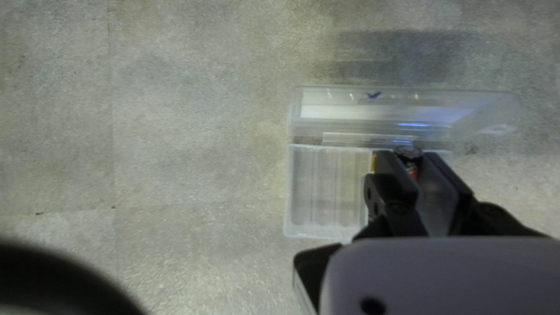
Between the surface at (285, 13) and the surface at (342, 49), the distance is 5 centimeters.
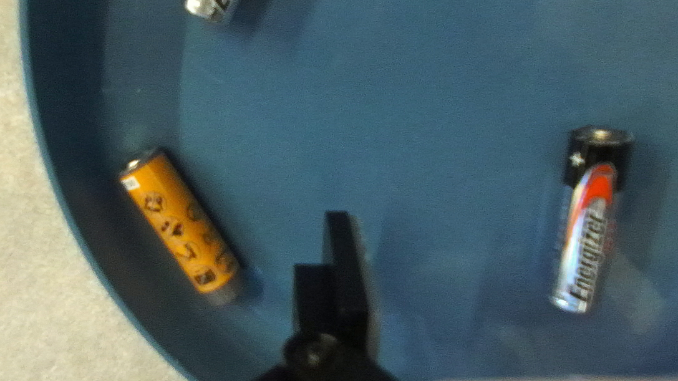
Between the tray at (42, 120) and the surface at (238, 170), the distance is 6 centimeters.
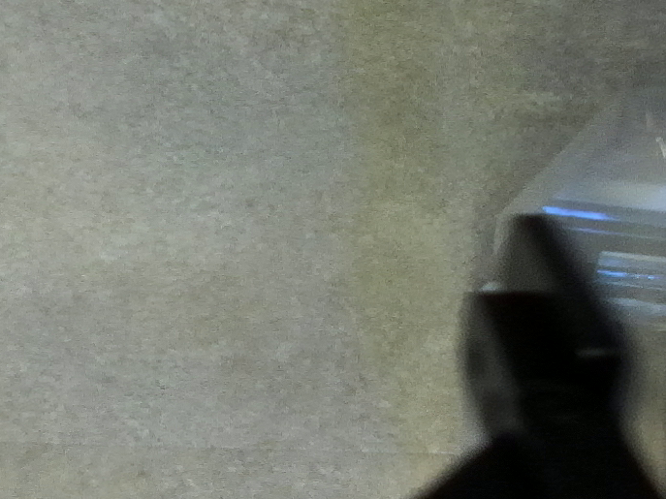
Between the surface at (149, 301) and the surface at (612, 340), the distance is 11 centimeters.
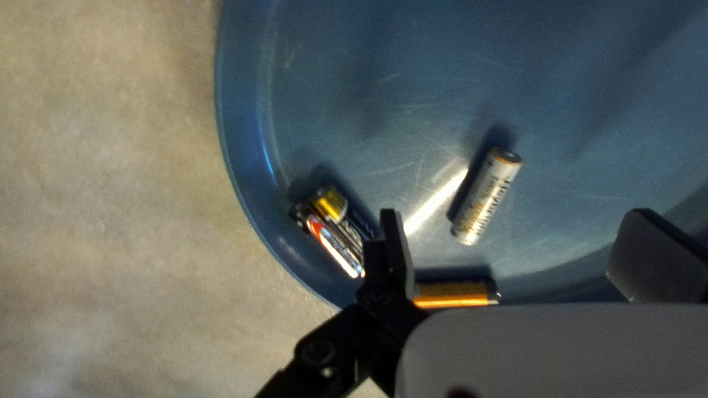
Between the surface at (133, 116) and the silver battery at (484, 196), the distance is 17 centimeters.
